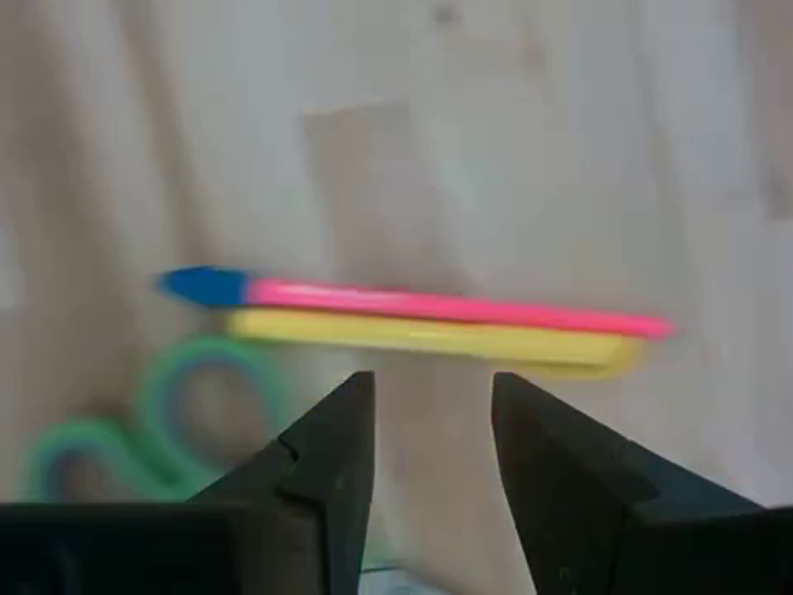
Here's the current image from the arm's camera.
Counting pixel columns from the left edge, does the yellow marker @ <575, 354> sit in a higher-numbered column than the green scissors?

yes

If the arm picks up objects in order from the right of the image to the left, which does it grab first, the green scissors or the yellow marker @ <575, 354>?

the yellow marker

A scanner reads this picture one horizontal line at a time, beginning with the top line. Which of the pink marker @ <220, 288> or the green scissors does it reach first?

the pink marker

